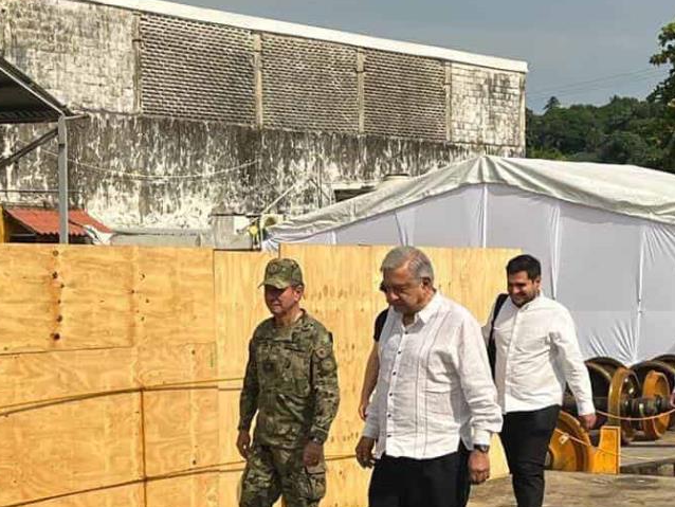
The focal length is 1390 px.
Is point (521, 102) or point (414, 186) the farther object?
point (521, 102)

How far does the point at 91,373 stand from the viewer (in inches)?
350

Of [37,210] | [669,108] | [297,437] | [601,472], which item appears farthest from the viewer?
[669,108]

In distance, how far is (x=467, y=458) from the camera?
6611 millimetres

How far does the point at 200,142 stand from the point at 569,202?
741 inches

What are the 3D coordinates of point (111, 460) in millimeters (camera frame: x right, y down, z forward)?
(-1468, 1348, 9021)

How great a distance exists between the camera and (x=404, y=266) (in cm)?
641

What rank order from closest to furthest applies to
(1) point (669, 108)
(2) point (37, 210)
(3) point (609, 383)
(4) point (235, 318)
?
(4) point (235, 318), (3) point (609, 383), (2) point (37, 210), (1) point (669, 108)

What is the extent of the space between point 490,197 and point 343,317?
8309 millimetres

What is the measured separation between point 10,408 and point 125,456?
3.53 feet

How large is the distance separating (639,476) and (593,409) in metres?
4.21

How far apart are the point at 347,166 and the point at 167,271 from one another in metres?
30.8

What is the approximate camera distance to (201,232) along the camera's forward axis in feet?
114

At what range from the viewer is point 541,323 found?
881 cm

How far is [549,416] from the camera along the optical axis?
8828 mm

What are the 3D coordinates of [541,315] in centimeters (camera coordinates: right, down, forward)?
(130, 40, 882)

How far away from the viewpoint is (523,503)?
8.83m

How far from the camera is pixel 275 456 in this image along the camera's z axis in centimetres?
772

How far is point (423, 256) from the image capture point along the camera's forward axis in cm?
646

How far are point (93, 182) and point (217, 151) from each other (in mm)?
4407

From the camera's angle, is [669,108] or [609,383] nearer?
[609,383]

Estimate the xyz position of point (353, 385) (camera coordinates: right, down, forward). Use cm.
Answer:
(13, 105, 1099)

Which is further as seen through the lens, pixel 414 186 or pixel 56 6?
pixel 56 6
